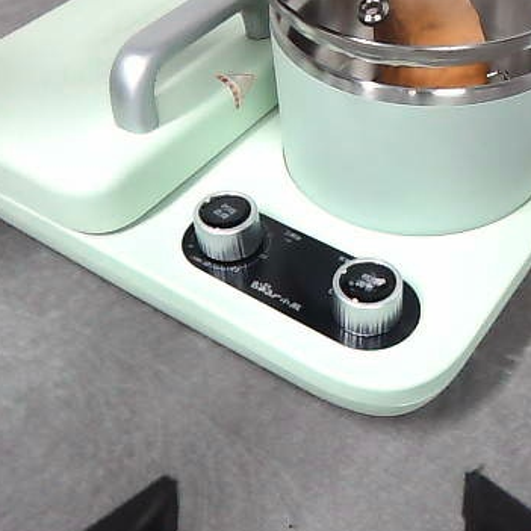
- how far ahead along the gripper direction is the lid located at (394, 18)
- 27.7 centimetres.
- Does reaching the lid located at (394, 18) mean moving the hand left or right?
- Right.
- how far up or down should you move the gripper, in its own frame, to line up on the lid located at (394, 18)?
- 9.5 centimetres up.
